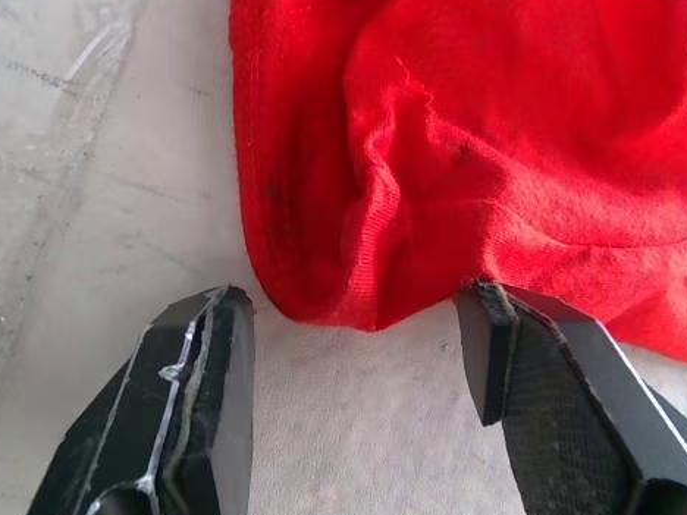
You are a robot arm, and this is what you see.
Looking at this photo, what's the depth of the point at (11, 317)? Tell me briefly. The camera depth at the point at (11, 317) is 9.0 cm.
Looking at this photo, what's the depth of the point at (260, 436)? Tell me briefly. The camera depth at the point at (260, 436) is 10.3 cm.
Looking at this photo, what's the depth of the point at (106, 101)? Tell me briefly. The camera depth at the point at (106, 101) is 10.5 cm.
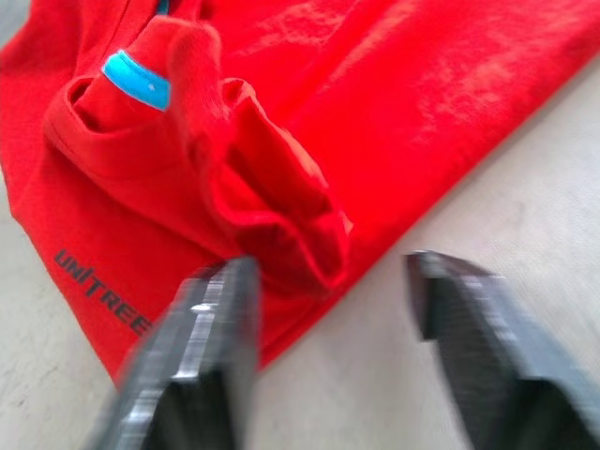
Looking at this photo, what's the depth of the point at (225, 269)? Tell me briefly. The camera depth at the point at (225, 269) is 8.1 cm.
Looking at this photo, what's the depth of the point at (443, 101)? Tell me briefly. The camera depth at the point at (443, 101) is 10.7 cm.
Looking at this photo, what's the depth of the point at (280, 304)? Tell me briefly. The camera depth at the point at (280, 304) is 10.7 cm.
